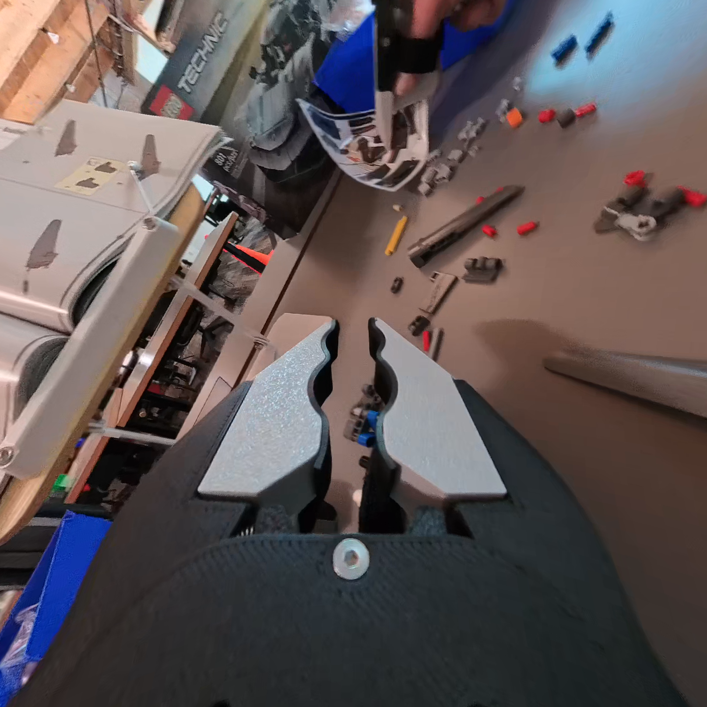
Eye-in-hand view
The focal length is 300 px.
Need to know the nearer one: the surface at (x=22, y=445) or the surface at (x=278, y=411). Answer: surface at (x=278, y=411)
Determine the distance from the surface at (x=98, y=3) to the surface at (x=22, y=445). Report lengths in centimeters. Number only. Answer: 792.9
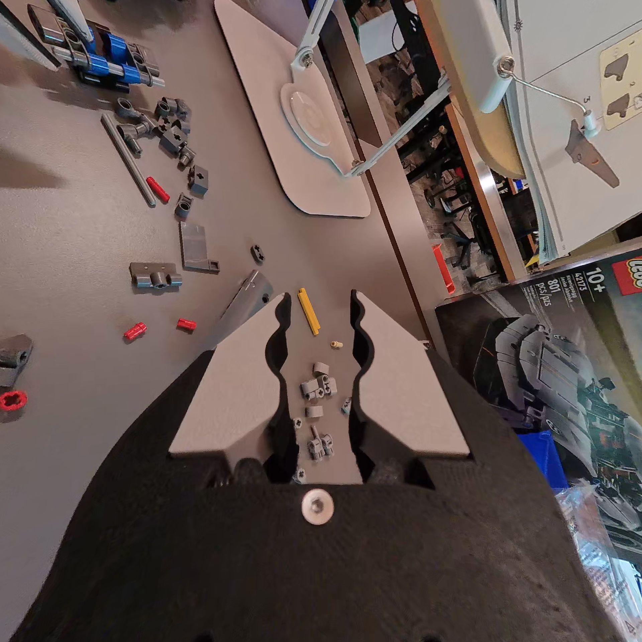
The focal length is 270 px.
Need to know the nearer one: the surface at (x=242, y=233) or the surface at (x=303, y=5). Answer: surface at (x=242, y=233)
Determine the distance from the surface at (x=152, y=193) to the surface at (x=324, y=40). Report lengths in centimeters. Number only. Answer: 44.7
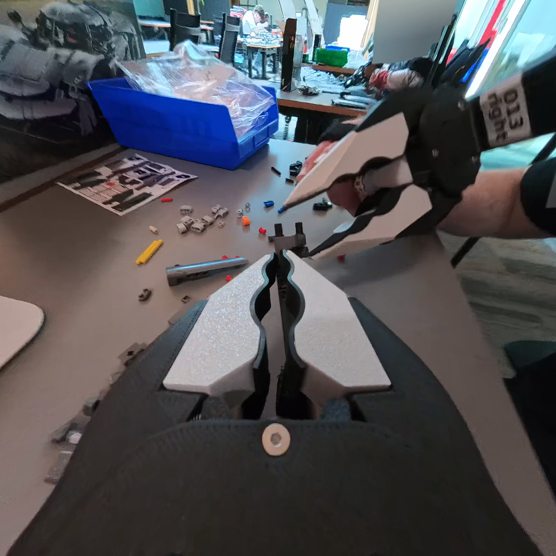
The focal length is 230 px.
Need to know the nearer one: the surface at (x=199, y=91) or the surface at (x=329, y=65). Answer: surface at (x=199, y=91)
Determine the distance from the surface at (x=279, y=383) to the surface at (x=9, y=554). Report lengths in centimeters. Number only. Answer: 13.9
